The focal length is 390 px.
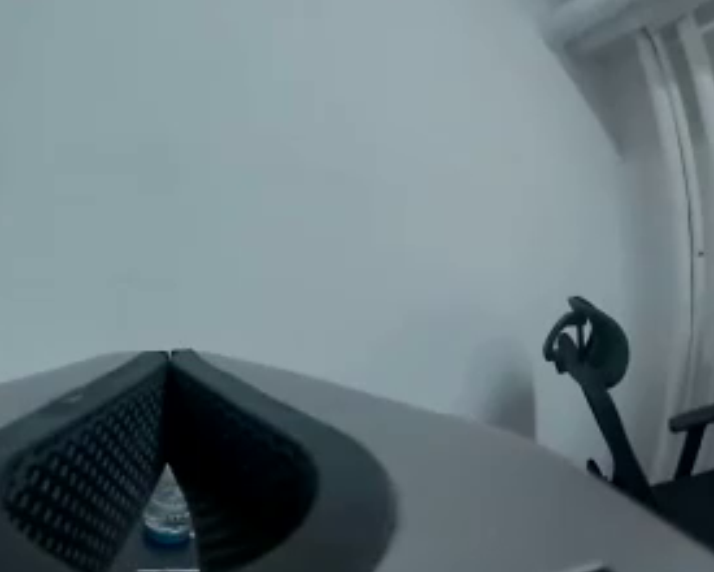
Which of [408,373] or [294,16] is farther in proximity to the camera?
[408,373]

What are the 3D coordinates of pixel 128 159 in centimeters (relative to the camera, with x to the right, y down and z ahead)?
(-47.5, -25.5, 70.8)

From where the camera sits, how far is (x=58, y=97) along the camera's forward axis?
0.60m

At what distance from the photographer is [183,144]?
2.543ft

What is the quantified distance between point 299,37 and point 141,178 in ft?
1.92

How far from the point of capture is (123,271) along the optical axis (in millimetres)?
727

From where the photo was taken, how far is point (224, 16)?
0.80m

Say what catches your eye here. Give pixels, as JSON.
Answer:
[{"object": "bottle", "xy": [164, 516]}]

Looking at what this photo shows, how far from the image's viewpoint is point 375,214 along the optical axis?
107.7 cm

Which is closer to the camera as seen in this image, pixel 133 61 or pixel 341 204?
pixel 133 61

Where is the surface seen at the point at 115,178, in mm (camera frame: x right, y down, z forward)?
(-496, -210, 696)

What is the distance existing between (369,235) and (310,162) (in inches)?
9.77

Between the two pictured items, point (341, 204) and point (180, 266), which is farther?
point (341, 204)

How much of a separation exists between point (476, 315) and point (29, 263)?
122.4 cm

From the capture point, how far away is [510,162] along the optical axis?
1.39 m

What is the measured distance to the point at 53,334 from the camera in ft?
2.15

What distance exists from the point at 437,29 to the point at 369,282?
2.852 ft

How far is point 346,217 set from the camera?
1.03 meters
